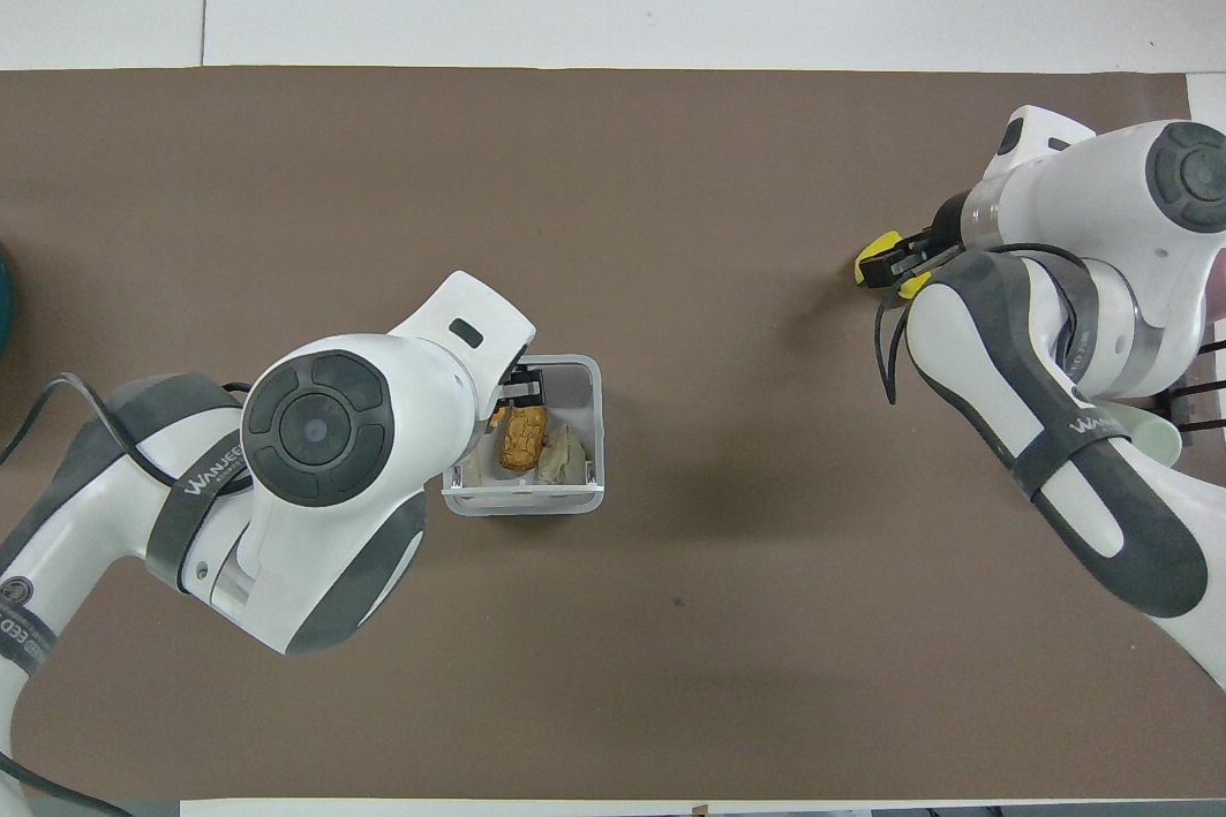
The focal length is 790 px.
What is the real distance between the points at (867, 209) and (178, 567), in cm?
79.2
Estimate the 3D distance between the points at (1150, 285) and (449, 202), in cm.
63.4
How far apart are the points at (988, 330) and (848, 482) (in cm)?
37.7
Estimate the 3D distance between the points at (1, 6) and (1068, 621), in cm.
137.4
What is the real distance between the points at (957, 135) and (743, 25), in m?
0.271
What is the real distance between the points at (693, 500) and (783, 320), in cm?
22.3
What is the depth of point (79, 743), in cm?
81.3
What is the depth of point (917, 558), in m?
0.840
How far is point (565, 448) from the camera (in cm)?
80.4
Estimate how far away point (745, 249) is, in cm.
87.9
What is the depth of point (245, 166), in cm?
88.6
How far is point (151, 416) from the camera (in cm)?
40.2
